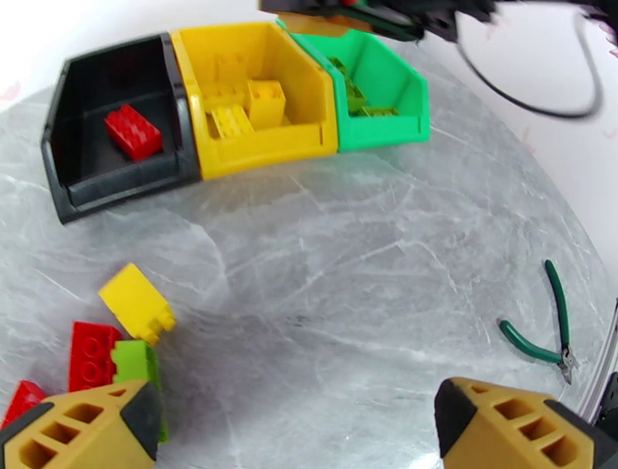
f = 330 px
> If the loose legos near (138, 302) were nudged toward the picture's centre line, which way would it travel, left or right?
Right
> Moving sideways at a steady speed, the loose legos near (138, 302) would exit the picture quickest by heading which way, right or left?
Left
